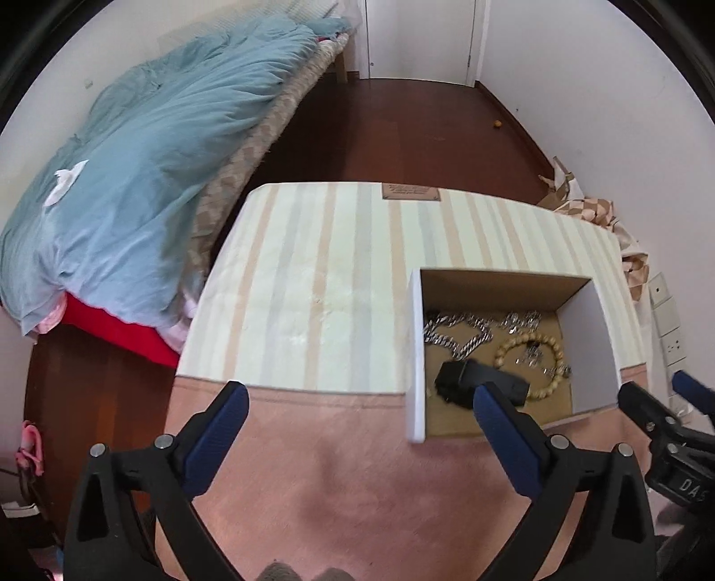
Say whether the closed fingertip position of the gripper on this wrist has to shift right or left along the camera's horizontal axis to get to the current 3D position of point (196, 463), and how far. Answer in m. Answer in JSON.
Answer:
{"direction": "left", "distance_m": 0.049}

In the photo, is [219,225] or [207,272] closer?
[207,272]

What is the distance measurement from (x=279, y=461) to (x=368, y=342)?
132 millimetres

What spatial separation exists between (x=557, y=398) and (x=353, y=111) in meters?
1.66

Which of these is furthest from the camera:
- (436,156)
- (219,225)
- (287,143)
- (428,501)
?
(287,143)

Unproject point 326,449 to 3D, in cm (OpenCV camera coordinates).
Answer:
(-2.7, 12.0, 20.1)

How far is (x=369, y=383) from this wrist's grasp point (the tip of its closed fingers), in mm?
101

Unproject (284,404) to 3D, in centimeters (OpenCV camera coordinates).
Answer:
(-6.4, 8.8, 21.9)

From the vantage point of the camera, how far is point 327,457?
19.8cm

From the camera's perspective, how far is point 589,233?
296mm

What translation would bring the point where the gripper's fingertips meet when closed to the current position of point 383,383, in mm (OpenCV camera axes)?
(21, 34, 95)

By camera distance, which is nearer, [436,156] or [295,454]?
[295,454]

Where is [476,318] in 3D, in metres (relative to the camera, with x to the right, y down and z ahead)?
(0.111, 0.015, 0.242)

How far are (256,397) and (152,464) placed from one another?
17.9cm

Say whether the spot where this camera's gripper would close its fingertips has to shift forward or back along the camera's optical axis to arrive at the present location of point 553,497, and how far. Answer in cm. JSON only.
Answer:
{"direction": "back", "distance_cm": 8.9}

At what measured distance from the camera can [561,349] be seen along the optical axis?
8.75 inches

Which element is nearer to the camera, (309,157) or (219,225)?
(219,225)

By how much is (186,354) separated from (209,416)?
0.683ft

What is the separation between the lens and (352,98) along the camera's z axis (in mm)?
1424

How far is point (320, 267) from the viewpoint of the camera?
28.1cm

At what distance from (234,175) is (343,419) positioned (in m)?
0.43

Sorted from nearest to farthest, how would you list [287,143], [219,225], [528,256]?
[528,256], [219,225], [287,143]

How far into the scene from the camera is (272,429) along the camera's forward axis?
0.21 metres

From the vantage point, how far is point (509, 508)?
0.16 m

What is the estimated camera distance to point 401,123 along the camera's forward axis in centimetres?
122.2

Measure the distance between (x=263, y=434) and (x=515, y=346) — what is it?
244 mm

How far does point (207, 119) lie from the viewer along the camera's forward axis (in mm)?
291
